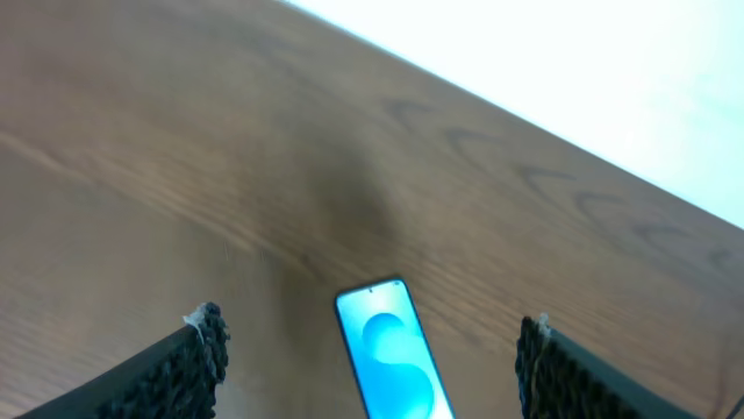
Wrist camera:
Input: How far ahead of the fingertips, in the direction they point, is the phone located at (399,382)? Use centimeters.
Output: 15.9
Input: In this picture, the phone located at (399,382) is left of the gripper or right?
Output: right
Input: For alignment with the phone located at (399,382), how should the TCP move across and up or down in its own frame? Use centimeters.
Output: right by 2.1, then down by 20.8
